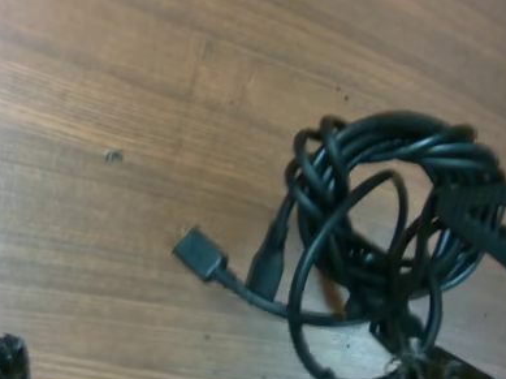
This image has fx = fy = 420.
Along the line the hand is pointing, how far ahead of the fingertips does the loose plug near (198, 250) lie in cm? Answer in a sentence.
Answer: In the gripper's forward direction, the gap from the tips to the loose plug near (198, 250) measures 16.1 cm.
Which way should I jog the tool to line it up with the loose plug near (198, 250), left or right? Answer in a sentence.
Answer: To reach the loose plug near (198, 250), the hand has to go left.
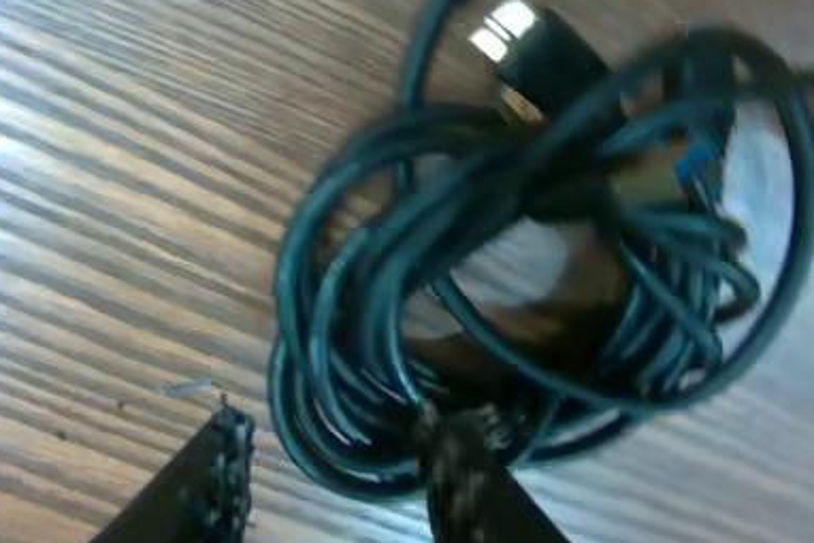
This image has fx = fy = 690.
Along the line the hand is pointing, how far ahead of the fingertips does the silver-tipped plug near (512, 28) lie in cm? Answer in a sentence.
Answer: In the gripper's forward direction, the gap from the tips to the silver-tipped plug near (512, 28) measures 9.4 cm.
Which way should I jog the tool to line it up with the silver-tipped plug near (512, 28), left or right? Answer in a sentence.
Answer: To reach the silver-tipped plug near (512, 28), the hand has to go right.
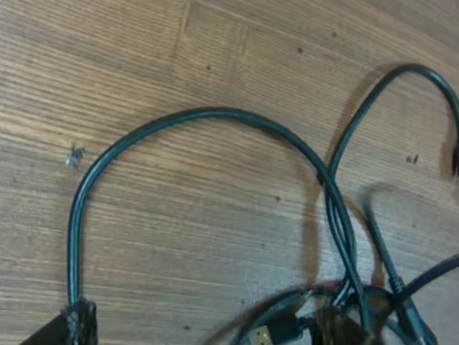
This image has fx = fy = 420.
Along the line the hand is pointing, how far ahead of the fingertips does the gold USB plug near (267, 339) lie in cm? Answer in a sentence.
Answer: In the gripper's forward direction, the gap from the tips to the gold USB plug near (267, 339) measures 10.5 cm.
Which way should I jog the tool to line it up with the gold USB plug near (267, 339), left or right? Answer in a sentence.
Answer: To reach the gold USB plug near (267, 339), the hand has to go right.
